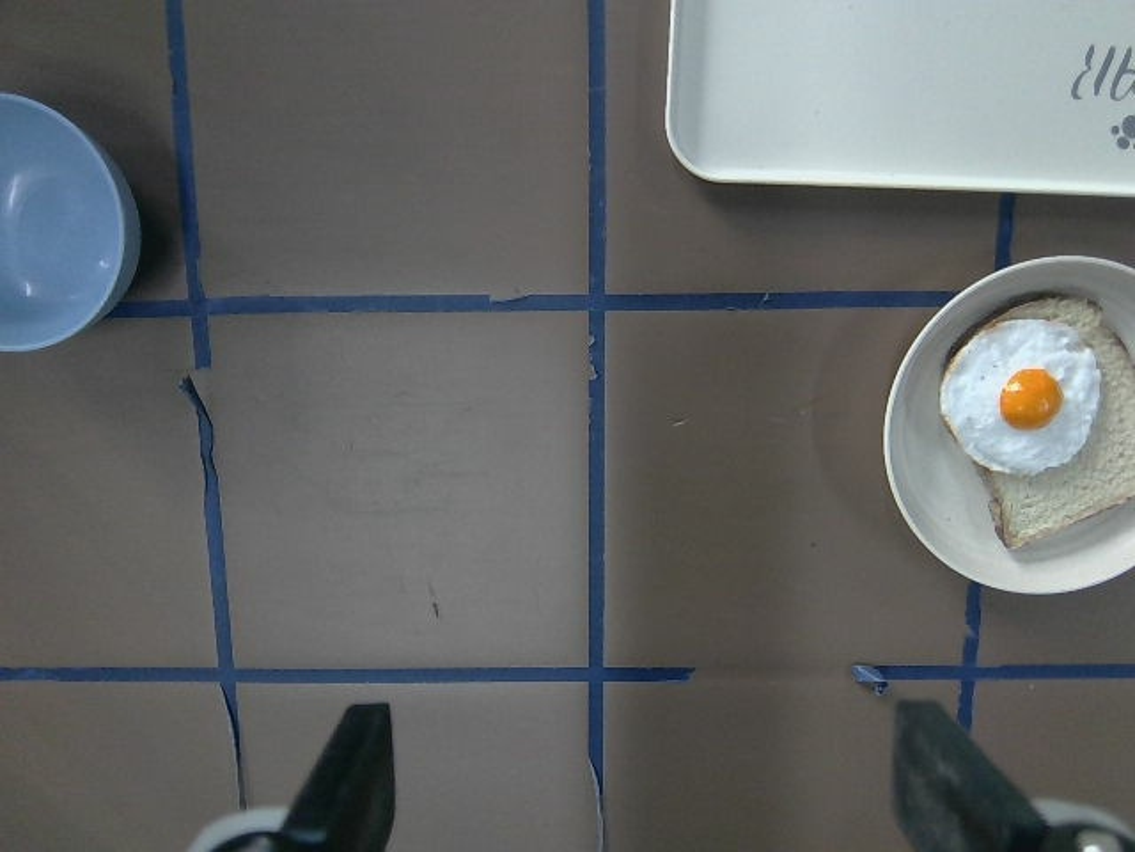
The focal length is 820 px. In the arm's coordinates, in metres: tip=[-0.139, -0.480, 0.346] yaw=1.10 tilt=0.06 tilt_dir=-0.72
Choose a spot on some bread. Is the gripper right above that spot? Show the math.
Bread: pixel (1041, 504)
Where the gripper would land: (601, 430)
Offset right in the picture ≈ 0.265 m
Offset up in the picture ≈ -0.045 m
Picture right, in the arm's axes = (cos(yaw), sin(yaw)) = (cos(1.10), sin(1.10)) = (0.454, 0.891)
Picture up, in the arm's axes = (-sin(yaw), cos(yaw)) = (-0.891, 0.454)
Move = offset right * picture right + offset up * picture up = 0.265 * (0.454, 0.891) + (-0.045) * (-0.891, 0.454) = (0.160, 0.216) m
Goal = tip + move = (-0.139, -0.480) + (0.160, 0.216) = (0.021, -0.264) m
Distance to move = sqrt(0.160^2 + 0.216^2) = 0.269 m
Lined up (within 0.02 m)? 0.269 >= 0.02, so no
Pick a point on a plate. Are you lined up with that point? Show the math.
Plate: pixel (940, 492)
Where the gripper would land: (601, 430)
Offset right in the picture ≈ 0.208 m
Offset up in the picture ≈ -0.039 m
Picture right, in the arm's axes = (cos(yaw), sin(yaw)) = (cos(1.10), sin(1.10)) = (0.454, 0.891)
Picture up, in the arm's axes = (-sin(yaw), cos(yaw)) = (-0.891, 0.454)
Move = offset right * picture right + offset up * picture up = 0.208 * (0.454, 0.891) + (-0.039) * (-0.891, 0.454) = (0.129, 0.168) m
Goal = tip + move = (-0.139, -0.480) + (0.129, 0.168) = (-0.010, -0.312) m
Distance to move = sqrt(0.129^2 + 0.168^2) = 0.212 m
Lined up (within 0.02 m)? 0.212 >= 0.02, so no
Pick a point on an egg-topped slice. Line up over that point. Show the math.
Egg-topped slice: pixel (1018, 400)
Where the gripper would land: (601, 430)
Offset right in the picture ≈ 0.237 m
Offset up in the picture ≈ 0.021 m
Picture right, in the arm's axes = (cos(yaw), sin(yaw)) = (cos(1.10), sin(1.10)) = (0.454, 0.891)
Picture up, in the arm's axes = (-sin(yaw), cos(yaw)) = (-0.891, 0.454)
Move = offset right * picture right + offset up * picture up = 0.237 * (0.454, 0.891) + 0.021 * (-0.891, 0.454) = (0.089, 0.221) m
Goal = tip + move = (-0.139, -0.480) + (0.089, 0.221) = (-0.050, -0.259) m
Distance to move = sqrt(0.089^2 + 0.221^2) = 0.238 m
Lined up before the move (within 0.02 m)? 0.238 >= 0.02, so no
